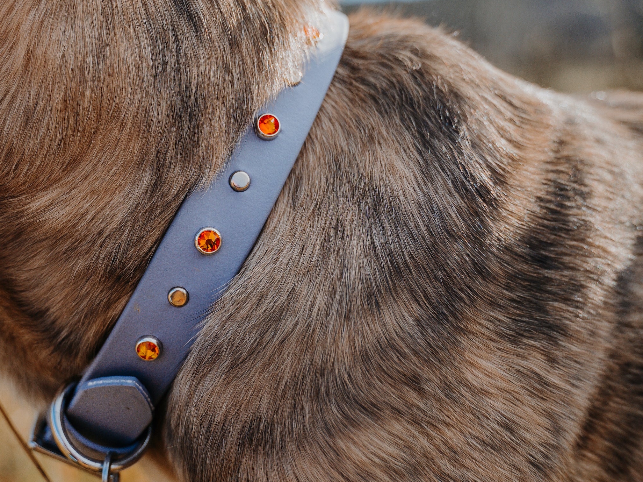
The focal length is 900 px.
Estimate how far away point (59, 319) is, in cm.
27.8
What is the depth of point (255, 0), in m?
0.280
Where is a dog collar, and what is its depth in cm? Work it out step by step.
Location: (187, 278)
Edges: (72, 461), (344, 18)
Span in the image = √((344 - 72)² + (461 - 18)²) = 520 px
Real span ≈ 15.2 cm
Depth = focal length × real span / span in the image = 900 × 15.2 / 520 = 26.3 cm
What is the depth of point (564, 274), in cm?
26.8
